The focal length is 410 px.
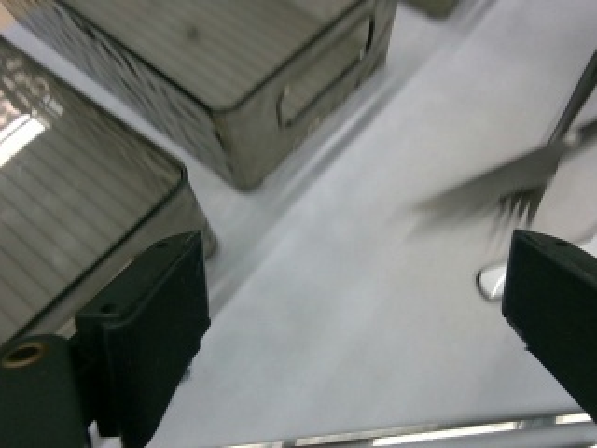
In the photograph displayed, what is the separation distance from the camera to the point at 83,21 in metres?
0.214

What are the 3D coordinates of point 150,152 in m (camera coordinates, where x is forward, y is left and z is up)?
(0.185, 0.066, 0.032)

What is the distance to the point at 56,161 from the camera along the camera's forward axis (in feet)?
0.871

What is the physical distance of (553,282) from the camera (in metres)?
0.077

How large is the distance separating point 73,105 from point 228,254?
0.113m

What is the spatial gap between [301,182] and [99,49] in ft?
0.444

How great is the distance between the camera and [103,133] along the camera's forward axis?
0.727 feet

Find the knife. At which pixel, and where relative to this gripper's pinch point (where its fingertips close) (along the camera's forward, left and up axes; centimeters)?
(497, 178), offset (12.0, -10.1, 3.5)

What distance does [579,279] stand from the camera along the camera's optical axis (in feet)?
0.233

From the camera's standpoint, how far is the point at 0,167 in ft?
0.871

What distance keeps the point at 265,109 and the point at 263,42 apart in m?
0.130

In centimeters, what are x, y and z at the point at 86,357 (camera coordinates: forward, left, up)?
(6.7, 3.4, -2.1)

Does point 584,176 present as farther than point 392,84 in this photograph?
No

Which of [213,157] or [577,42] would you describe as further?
[577,42]

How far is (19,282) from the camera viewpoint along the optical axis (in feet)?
0.762

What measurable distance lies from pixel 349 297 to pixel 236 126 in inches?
4.26

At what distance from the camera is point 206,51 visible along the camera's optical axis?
302 mm

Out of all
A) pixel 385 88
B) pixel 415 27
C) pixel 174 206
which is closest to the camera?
pixel 174 206
